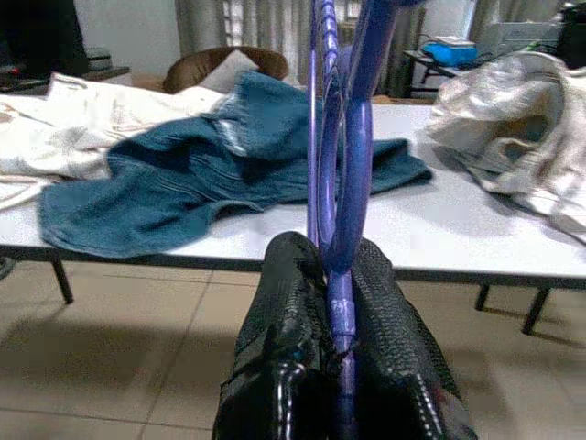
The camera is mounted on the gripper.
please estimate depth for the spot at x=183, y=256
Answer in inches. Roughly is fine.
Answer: 13 inches.
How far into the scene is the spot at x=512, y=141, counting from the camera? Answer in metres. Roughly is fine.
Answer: Close to 0.42 metres.
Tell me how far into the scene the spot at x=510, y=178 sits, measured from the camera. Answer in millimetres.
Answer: Approximately 405 millimetres.
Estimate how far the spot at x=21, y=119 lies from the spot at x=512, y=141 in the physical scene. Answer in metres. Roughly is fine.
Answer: Estimated: 0.61 metres.
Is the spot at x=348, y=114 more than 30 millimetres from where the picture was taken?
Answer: yes
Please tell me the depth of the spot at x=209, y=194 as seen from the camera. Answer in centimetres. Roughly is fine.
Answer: Maybe 40 centimetres.
